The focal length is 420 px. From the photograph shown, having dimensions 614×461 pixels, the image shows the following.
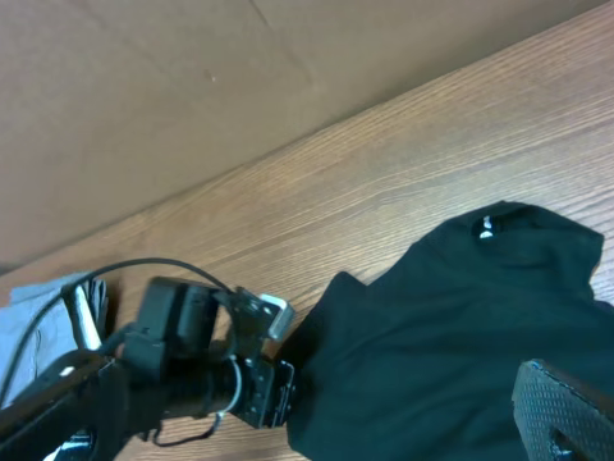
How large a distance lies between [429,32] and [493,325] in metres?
0.374

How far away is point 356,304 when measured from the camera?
0.540 meters

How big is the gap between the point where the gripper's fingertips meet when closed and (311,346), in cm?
46.9

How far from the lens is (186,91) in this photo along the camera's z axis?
555 mm

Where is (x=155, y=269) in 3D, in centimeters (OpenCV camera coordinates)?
(-26.9, 6.9, 74.7)

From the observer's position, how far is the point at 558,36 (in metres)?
0.544

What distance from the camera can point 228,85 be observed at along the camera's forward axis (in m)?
0.560

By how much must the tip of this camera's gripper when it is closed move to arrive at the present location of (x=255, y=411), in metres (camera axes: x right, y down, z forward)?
(-0.056, 0.152, 0.333)

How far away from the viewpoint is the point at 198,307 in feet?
1.218

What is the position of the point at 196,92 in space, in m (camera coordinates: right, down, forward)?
(-0.148, -0.185, 0.561)

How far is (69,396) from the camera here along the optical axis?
0.075m

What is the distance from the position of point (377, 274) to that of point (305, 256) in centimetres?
11.7

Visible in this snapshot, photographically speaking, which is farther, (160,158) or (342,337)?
(160,158)

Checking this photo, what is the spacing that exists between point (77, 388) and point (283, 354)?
50.7 centimetres

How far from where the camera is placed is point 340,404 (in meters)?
0.504

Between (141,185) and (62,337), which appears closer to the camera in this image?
(62,337)

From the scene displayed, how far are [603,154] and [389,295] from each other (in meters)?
0.299

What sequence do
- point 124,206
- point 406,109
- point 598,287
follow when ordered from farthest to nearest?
point 124,206 > point 406,109 > point 598,287

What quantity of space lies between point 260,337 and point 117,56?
36.1cm

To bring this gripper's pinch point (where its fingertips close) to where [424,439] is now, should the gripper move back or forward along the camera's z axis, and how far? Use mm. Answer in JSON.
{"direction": "forward", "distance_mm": 353}

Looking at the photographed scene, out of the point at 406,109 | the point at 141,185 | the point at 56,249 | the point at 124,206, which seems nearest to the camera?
the point at 406,109

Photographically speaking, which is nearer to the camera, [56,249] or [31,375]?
[31,375]

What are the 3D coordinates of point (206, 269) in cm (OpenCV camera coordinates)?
(-16.4, 6.4, 69.0)

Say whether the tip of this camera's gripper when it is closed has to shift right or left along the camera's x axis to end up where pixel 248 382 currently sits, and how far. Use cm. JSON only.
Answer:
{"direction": "left", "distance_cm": 6.2}

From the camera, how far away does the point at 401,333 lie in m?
0.500

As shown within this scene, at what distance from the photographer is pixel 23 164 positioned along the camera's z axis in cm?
63.4

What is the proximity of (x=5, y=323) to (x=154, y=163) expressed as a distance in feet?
1.306
